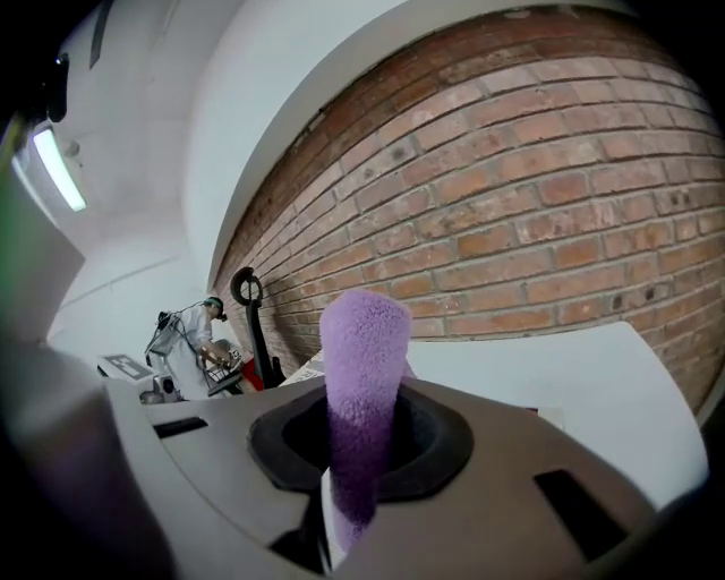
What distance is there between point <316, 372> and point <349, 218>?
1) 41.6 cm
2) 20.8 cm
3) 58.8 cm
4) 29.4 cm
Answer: 1) 41.6 cm
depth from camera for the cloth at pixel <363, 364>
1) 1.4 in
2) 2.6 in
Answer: 2) 2.6 in
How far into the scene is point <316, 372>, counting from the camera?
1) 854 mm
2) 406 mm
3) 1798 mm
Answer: 2) 406 mm
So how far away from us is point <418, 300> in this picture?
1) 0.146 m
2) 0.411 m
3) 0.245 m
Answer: 2) 0.411 m
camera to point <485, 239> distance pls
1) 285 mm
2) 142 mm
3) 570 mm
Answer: 1) 285 mm
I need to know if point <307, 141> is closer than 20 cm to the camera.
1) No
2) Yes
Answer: 1) No
